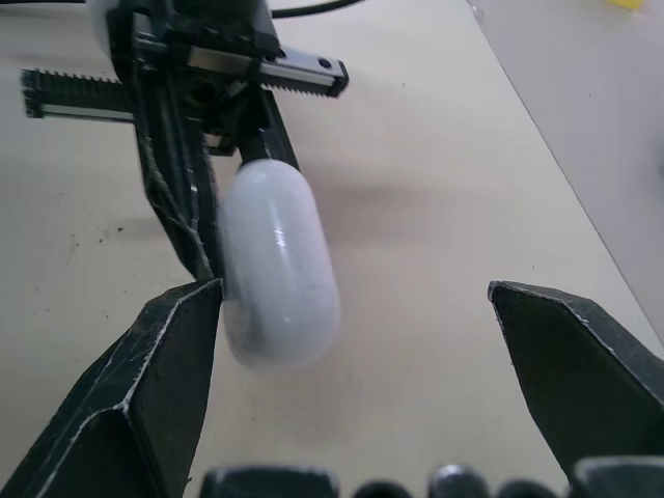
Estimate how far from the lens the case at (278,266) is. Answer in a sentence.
Seen from the camera, the case at (278,266) lies at a depth of 9.1 cm.
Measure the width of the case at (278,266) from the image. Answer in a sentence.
The width across the case at (278,266) works out to 2.5 cm.
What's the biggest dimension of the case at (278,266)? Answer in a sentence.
Measured along its longest side, the case at (278,266) is about 4.8 cm.
